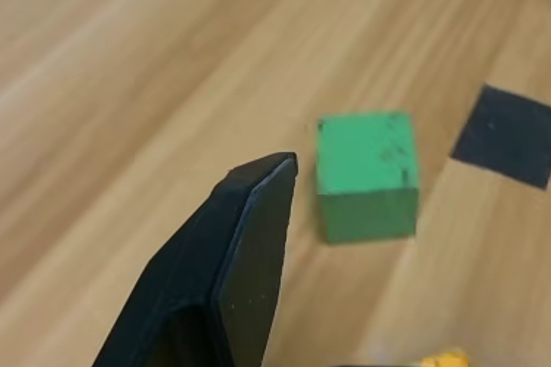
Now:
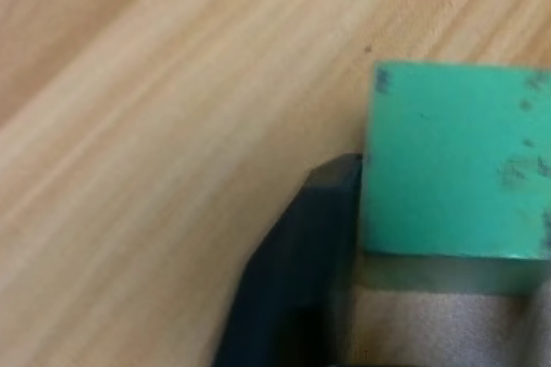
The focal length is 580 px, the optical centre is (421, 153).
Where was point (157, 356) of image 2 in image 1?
hidden
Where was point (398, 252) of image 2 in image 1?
[327, 190]
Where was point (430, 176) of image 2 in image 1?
[339, 158]
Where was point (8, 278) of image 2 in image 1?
[118, 265]
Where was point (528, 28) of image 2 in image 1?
[395, 105]
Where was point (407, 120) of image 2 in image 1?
[326, 137]
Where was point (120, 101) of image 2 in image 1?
[168, 171]
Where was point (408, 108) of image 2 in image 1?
[326, 133]
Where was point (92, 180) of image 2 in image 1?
[159, 211]
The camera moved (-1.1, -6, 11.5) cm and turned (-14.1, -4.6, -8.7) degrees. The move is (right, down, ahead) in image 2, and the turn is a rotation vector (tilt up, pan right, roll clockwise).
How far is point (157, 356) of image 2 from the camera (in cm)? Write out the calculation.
Match in image 1: hidden, so can't triangulate
Depth ≈ 12.5 cm
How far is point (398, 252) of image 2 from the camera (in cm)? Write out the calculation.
Match in image 1: (327, 190)
Lens distortion: small
Corrected for the turn = (327, 190) rotated by (14.1, 4.6, 8.7) degrees = (380, 35)
Shift in y = 35 - 252 = -217 px
Pixels from centre = 35 - 153 = -118 px
Depth = (focal length * move down - pixels from centre * move ahead) / shift = (580 * (-6) - (-118) * 11.5) / (-217) = (-3480 - (-1357)) / (-217) = -2123 / (-217) = 9.8 cm
